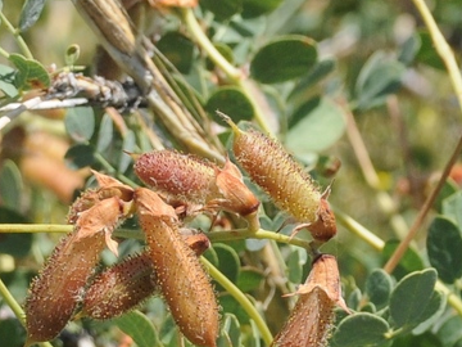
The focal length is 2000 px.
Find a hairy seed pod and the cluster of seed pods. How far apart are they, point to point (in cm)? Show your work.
Hairy seed pod: pixel (177, 271), depth ≈ 21.0 cm
Cluster of seed pods: pixel (167, 235), depth ≈ 20.9 cm
Offset in the image plane ≈ 0.4 cm
Depth offset = 21.0 - 20.9 = 0.1 cm
Distance = sqrt(offset in the image plane^2 + depth offset^2) = sqrt(0.4^2 + 0.1^2) = 0.4 cm
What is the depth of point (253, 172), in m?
0.220
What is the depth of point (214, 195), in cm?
21.7
